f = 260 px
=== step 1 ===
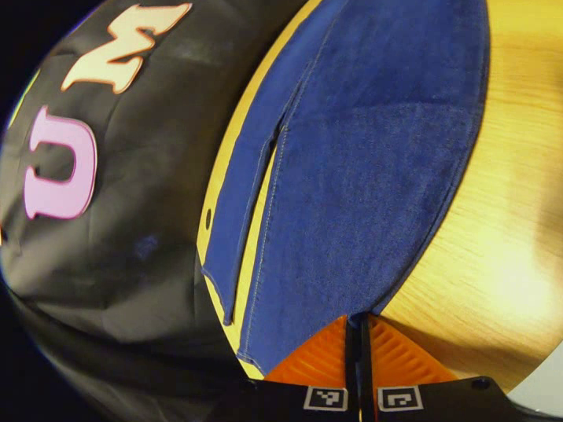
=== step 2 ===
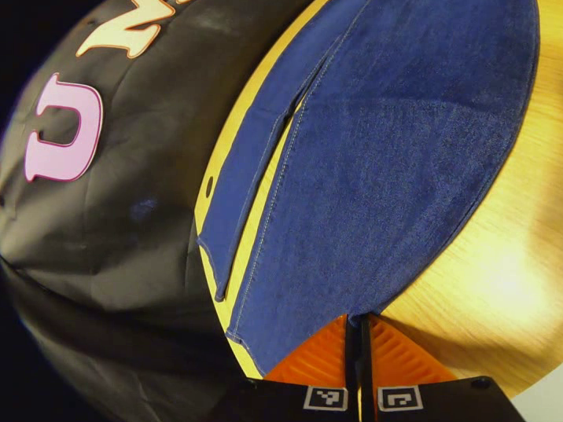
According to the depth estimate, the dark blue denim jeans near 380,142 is 143 mm from the camera.
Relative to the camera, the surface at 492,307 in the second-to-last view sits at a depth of 68 mm.
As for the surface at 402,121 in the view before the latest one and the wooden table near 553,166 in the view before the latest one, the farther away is the surface at 402,121 in the view before the latest one.
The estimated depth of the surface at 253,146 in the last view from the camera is 347 mm.
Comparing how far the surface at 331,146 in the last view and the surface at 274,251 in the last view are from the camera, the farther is the surface at 274,251 in the last view.
